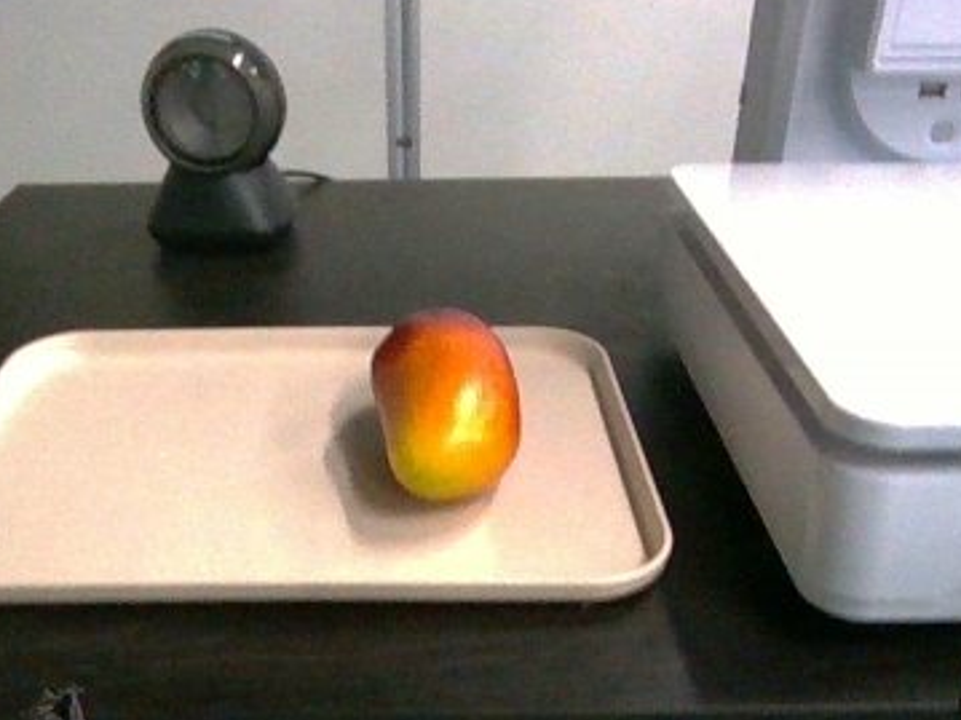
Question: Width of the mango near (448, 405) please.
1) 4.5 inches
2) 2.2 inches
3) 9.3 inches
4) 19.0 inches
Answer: 2

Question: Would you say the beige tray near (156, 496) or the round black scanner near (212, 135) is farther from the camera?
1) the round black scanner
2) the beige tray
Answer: 1

